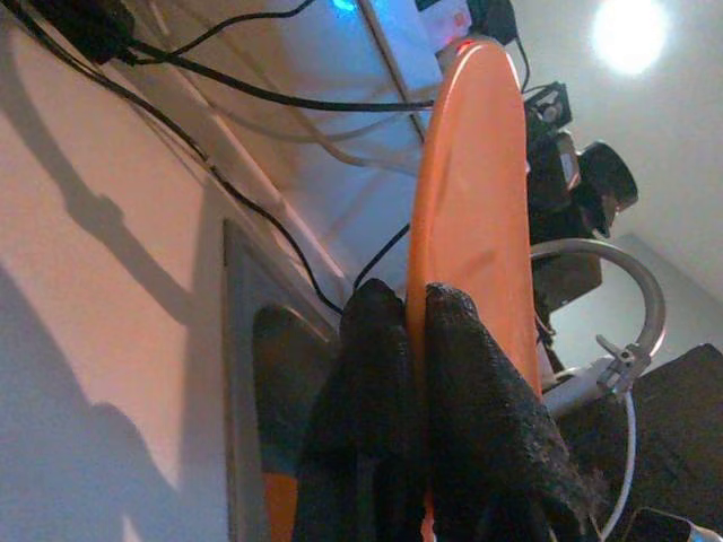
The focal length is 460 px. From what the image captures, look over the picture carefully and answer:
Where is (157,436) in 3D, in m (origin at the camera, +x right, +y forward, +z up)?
(-0.091, 0.201, -0.069)

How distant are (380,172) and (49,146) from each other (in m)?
0.314

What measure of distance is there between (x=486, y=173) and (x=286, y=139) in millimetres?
306

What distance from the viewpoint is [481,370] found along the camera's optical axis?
6.9 cm

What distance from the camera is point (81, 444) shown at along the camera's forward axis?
16.4 cm

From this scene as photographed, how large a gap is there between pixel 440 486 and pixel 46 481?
0.143 m

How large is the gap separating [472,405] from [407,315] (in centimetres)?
2.3

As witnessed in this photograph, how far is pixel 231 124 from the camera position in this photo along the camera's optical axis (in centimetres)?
42.1

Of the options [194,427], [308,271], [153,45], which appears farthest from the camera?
[308,271]

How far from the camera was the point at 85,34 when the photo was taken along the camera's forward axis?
0.985 feet

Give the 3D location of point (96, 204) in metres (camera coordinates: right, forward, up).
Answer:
(-0.145, 0.245, 0.040)

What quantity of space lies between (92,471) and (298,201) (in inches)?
14.49

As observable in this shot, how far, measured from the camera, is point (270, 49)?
1.229ft

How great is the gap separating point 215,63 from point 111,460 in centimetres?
31.6

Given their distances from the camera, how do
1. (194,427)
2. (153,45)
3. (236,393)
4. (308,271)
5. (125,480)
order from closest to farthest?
(125,480) → (194,427) → (236,393) → (153,45) → (308,271)

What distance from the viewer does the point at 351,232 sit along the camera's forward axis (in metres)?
0.539

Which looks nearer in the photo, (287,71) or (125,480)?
(125,480)

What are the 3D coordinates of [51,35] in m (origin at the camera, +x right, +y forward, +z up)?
(-0.196, 0.282, 0.153)

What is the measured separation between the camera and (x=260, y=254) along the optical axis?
0.436 metres

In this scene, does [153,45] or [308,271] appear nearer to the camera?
[153,45]

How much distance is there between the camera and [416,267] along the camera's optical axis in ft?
0.291

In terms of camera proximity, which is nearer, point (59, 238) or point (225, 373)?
point (59, 238)

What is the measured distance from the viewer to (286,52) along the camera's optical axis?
1.244 ft
